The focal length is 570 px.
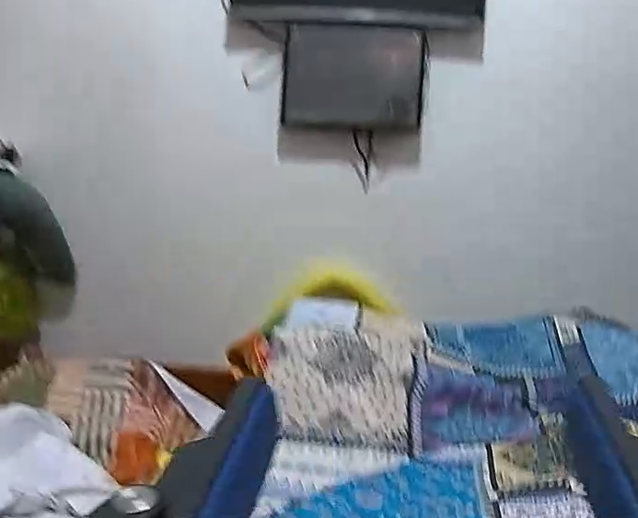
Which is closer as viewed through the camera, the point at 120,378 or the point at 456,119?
the point at 120,378

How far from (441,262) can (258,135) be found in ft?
2.194

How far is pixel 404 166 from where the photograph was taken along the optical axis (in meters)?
1.632

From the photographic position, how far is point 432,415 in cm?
82.6

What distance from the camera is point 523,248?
1.661 m

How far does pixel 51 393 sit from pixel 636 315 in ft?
5.724

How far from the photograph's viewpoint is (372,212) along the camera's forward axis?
65.74 inches

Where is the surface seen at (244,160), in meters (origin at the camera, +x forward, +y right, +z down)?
(1.660, -0.226, -0.289)

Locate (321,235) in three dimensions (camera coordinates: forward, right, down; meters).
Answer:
(1.694, 0.008, -0.071)

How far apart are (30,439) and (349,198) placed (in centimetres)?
110.7

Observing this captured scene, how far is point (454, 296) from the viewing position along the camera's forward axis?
1712 millimetres

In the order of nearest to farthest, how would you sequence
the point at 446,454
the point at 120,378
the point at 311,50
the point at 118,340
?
the point at 446,454, the point at 120,378, the point at 311,50, the point at 118,340

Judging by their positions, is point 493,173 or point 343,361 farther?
point 493,173

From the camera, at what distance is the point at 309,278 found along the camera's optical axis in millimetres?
1726

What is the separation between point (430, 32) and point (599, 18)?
544 millimetres

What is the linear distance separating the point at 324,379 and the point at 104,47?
1342 mm

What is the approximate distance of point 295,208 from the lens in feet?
5.518

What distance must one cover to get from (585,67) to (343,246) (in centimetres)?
92.7

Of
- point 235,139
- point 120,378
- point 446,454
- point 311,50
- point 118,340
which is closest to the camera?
point 446,454

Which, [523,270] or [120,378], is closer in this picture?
[120,378]

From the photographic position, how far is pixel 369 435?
758mm

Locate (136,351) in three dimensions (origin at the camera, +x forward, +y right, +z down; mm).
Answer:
(1819, -618, 307)

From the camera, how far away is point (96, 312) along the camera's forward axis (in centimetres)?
179.6
